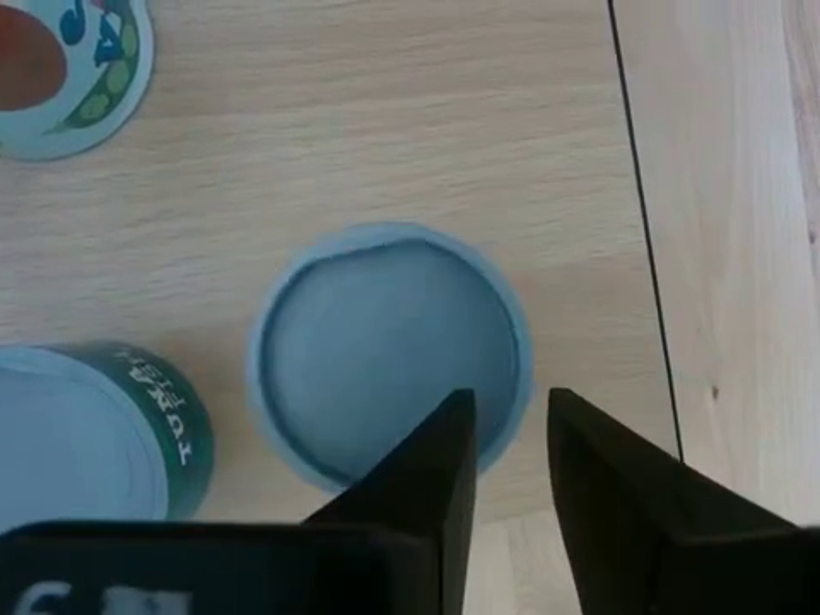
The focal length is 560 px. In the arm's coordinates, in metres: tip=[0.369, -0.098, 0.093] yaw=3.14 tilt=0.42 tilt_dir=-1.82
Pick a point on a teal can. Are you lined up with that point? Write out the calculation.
Teal can: pixel (60, 433)
Spot straight below the gripper: (475, 389)
Offset right in the image ≈ -0.097 m
Offset up in the image ≈ -0.006 m
Image right, in the arm's axes = (cos(yaw), sin(yaw)) = (cos(3.14), sin(3.14)) = (-1.000, 0.002)
Image up, in the arm's axes = (-sin(yaw), cos(yaw)) = (-0.002, -1.000)
Move = offset right · image right + offset up · image up = -0.097 · (-1.000, 0.002) + (-0.006) · (-0.002, -1.000) = (0.097, 0.006) m
New position = tip + move = (0.369, -0.098) + (0.097, 0.006) = (0.466, -0.092) m
Distance to move = √(0.097² + 0.006²) = 0.097 m
Lined up (within 0.02 m)? 0.097 ≥ 0.02, so no
